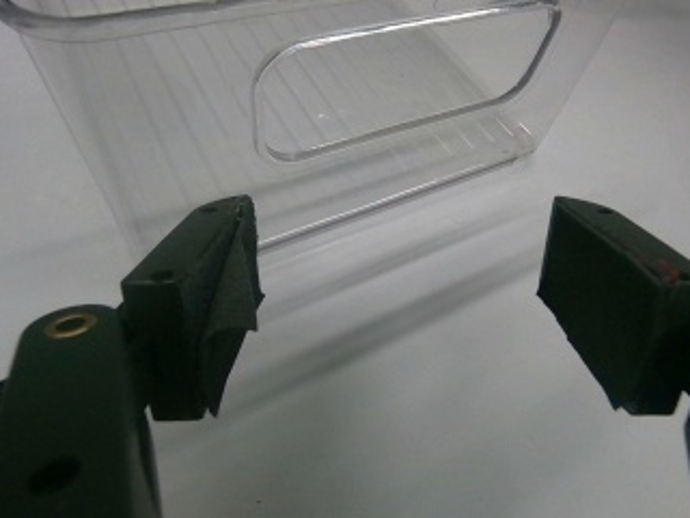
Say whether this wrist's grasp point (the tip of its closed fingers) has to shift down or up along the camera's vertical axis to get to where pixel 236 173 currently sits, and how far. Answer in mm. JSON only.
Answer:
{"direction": "up", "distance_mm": 24}

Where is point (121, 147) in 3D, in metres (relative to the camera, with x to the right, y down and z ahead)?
(-0.046, -0.023, 0.100)

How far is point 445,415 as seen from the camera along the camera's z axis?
0.417 ft

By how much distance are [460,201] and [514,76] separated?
0.087 m

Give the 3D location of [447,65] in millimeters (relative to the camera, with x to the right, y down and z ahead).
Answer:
(47, -88, 211)

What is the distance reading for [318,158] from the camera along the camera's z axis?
17.0 cm

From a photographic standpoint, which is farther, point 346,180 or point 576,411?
point 346,180

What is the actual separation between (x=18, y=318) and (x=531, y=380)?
0.143m

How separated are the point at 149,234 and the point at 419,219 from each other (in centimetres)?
8.7

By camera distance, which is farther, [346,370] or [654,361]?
[346,370]

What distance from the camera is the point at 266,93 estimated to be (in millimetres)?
185

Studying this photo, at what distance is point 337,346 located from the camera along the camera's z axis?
0.135 metres

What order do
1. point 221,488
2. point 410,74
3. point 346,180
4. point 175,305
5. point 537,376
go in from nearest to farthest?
point 175,305 < point 221,488 < point 537,376 < point 346,180 < point 410,74

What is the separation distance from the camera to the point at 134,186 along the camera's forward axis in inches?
6.01

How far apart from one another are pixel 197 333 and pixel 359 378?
0.064 metres

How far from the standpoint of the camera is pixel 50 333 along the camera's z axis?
71 mm

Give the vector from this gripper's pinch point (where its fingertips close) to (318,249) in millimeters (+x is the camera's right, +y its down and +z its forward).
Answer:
(-21, 1, 44)

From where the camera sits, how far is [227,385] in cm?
12.6

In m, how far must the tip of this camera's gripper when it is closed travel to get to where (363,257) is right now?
0.045

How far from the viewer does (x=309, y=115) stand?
0.595 ft

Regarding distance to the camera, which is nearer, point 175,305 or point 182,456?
point 175,305

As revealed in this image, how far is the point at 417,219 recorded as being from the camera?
0.162 metres

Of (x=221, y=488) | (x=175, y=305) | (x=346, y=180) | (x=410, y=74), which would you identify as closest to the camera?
(x=175, y=305)

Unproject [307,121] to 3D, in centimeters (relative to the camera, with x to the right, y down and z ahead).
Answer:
(-1.4, -5.2, 18.0)

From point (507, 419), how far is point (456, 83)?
14.5 cm

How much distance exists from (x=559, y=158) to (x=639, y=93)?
0.077 m

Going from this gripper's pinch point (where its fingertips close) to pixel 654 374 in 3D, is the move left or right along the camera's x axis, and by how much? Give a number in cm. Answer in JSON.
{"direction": "right", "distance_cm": 4.0}
